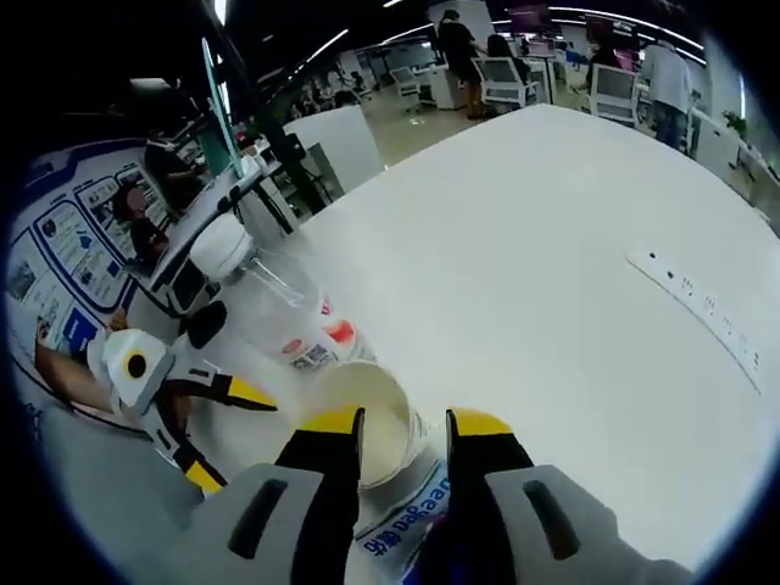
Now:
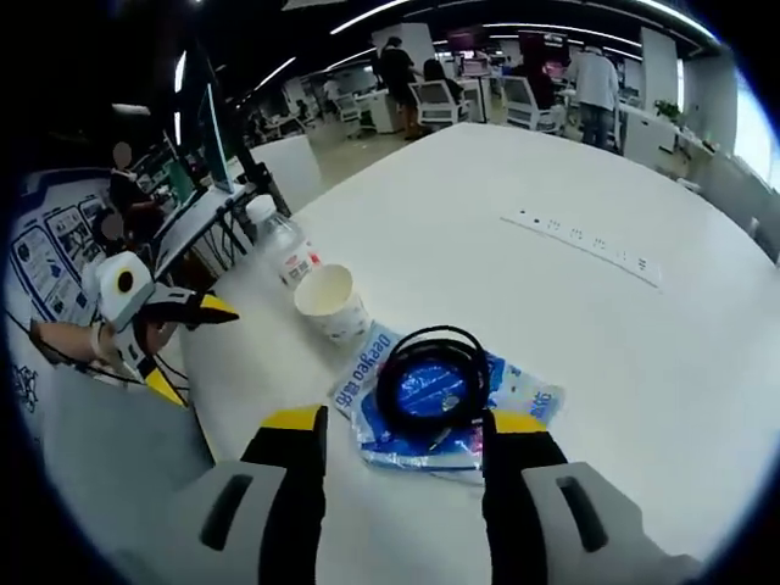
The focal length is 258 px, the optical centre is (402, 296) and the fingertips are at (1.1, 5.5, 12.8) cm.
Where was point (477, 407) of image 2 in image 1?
out of view
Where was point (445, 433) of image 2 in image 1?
out of view
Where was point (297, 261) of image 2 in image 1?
[304, 347]
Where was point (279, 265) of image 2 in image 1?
[273, 350]
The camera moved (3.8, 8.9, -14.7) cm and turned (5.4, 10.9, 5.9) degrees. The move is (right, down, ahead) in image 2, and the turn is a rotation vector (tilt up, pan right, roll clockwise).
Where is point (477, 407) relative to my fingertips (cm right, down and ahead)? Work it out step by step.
Same point in image 1: out of view, so can't triangulate
Depth ≈ 18.1 cm
Right of the camera ≈ 5.8 cm
Down from the camera ≈ 8.6 cm
From the fingertips = (right, down, depth) - fingertips = (5.8, 8.6, 18.1) - (1.1, 5.5, 12.8) = (4.7, 3.1, 5.3) cm
Between the fingers? no
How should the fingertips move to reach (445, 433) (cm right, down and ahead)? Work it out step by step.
Same point in image 1: out of view, so can't triangulate
Depth ≈ 17.6 cm
Right of the camera ≈ 3.3 cm
Down from the camera ≈ 10.5 cm
From the fingertips = (right, down, depth) - fingertips = (3.3, 10.5, 17.6) - (1.1, 5.5, 12.8) = (2.2, 5.0, 4.8) cm
Between the fingers? no
